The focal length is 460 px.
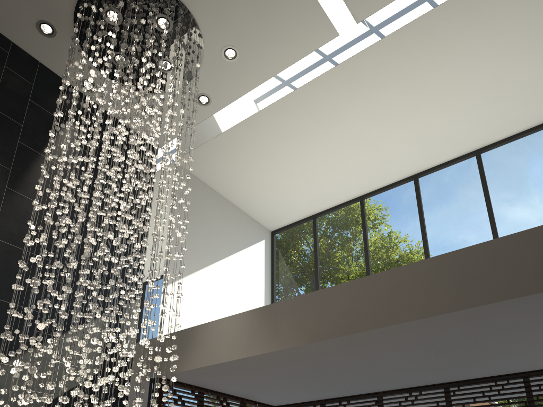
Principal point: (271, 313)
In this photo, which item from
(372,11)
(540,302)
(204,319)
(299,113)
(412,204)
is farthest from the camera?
(412,204)

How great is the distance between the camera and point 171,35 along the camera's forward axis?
15.5ft

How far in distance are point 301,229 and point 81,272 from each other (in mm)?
4707

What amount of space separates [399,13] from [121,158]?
3133 mm

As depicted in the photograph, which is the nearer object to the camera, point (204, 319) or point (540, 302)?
point (540, 302)

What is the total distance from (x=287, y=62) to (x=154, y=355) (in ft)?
11.9

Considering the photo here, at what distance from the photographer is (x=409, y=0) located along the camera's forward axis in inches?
173

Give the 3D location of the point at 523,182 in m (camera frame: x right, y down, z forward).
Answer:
(3.18, -1.65, 5.77)

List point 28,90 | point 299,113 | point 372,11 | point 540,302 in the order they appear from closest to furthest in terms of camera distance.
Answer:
point 540,302, point 372,11, point 28,90, point 299,113

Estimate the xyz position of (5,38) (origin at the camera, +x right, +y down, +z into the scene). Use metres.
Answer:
(-2.75, -2.84, 4.73)

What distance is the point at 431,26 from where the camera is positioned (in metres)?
4.63

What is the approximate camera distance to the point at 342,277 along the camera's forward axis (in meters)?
6.98

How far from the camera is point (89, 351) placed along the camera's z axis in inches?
127

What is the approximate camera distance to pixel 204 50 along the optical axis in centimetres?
488

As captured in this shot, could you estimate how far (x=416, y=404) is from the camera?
18.5 ft

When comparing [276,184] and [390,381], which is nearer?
[390,381]

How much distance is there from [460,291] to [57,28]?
4.68m

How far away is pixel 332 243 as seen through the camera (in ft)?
24.0

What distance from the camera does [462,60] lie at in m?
4.99

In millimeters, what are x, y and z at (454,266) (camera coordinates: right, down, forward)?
(1412, -359, 3535)

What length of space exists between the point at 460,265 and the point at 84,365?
290cm

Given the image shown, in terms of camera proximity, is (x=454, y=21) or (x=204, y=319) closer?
(x=454, y=21)

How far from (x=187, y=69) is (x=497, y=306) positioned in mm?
3779
